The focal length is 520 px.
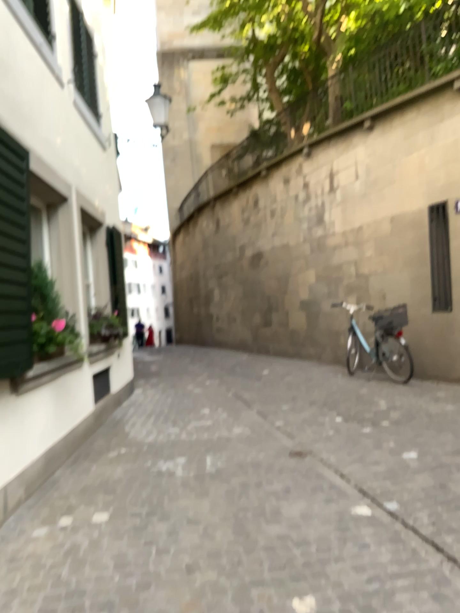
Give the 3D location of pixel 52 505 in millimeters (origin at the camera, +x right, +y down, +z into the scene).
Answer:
(-1082, 1262, 3186)

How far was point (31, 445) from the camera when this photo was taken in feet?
11.4

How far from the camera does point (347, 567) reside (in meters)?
2.41

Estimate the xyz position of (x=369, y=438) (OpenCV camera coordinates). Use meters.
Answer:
(1.08, 1.06, 3.98)

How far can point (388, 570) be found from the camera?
239 centimetres

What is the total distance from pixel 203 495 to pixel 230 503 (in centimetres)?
21

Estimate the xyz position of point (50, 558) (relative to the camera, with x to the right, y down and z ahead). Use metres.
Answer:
(-0.89, 1.29, 2.60)

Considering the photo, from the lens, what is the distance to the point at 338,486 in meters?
3.43

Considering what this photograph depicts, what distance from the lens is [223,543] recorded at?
2.65m

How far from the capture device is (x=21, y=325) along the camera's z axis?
3143mm

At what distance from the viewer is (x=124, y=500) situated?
3.19 meters

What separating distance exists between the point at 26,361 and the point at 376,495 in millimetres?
2312

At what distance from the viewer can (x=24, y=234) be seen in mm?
3154

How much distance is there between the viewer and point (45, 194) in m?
4.62

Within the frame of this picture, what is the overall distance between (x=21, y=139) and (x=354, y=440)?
3274mm

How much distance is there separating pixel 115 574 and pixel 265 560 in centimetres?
71
